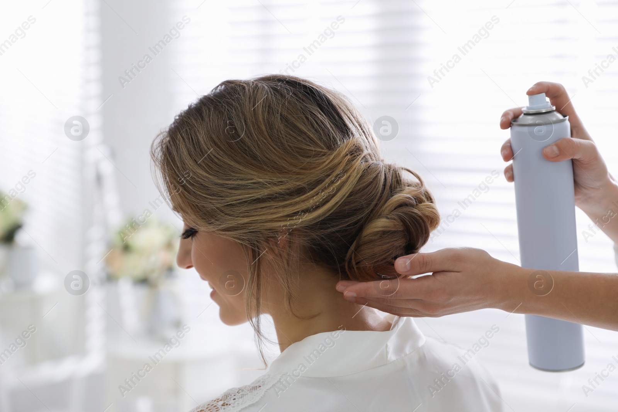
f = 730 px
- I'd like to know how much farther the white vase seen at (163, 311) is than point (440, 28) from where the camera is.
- 0.29 m
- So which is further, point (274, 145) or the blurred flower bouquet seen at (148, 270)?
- the blurred flower bouquet seen at (148, 270)
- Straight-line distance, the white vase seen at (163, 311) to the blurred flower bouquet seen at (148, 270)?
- 0.13 m
